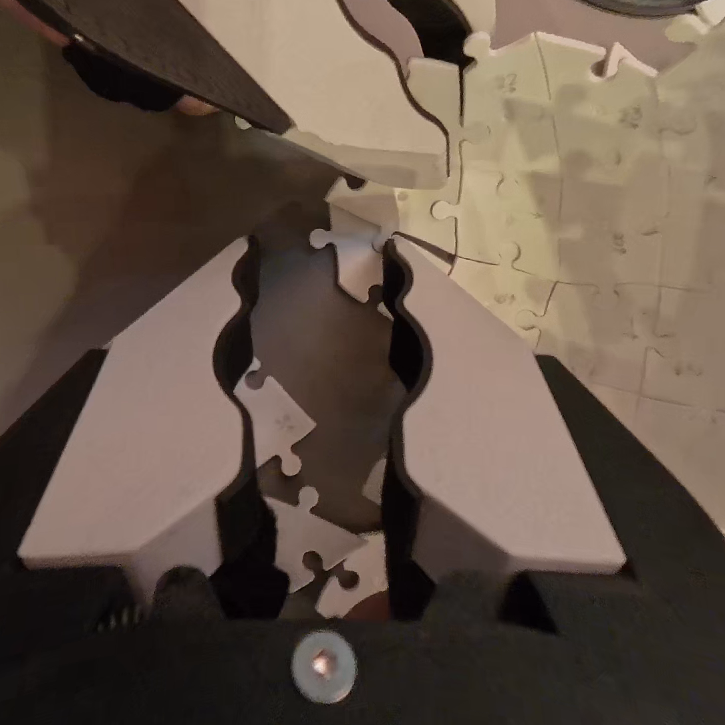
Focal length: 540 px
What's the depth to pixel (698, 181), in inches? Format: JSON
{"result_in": 4.3}
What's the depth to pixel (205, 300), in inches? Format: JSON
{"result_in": 4.1}
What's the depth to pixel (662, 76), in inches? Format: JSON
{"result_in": 4.0}
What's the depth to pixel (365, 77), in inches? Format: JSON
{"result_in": 3.9}
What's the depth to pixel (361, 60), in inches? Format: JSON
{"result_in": 3.8}
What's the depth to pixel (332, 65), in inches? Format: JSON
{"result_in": 3.7}
